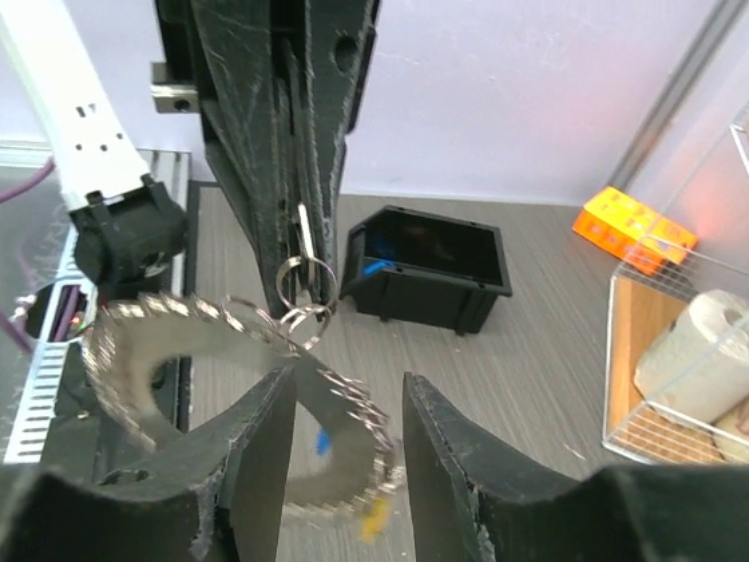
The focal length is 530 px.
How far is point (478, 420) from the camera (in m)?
0.528
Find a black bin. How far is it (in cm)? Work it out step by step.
Pixel: (427, 250)
Edge pixels: (347, 256), (509, 284)
Size in pixels = √((509 − 347)² + (284 − 256)²) = 164 px
Physical size ≈ 18.5 cm
Distance = focal length × physical size / size in pixels = 530 × 18.5 / 164 = 59.8 cm
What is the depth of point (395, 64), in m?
0.707
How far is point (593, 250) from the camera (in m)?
0.778
